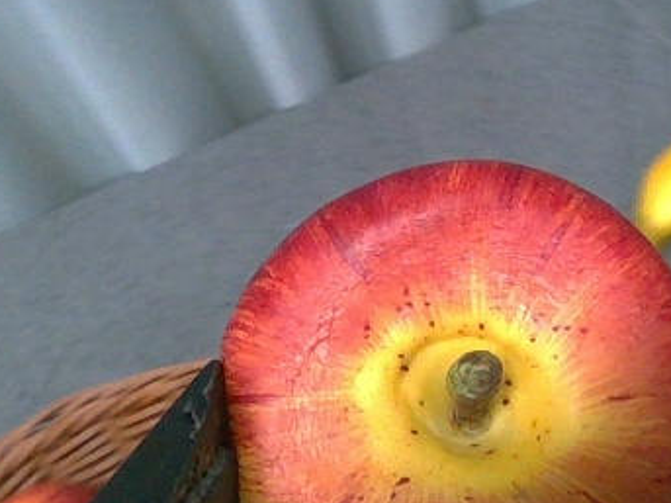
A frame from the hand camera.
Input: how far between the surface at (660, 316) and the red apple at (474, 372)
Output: 0.024 m
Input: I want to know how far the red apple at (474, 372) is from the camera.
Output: 0.082 m
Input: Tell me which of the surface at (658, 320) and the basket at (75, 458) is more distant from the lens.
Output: The basket at (75, 458)
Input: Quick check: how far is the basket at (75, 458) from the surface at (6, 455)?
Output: 0.025 m
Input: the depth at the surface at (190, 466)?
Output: 0.078 m
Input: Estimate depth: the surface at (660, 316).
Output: 0.087 m
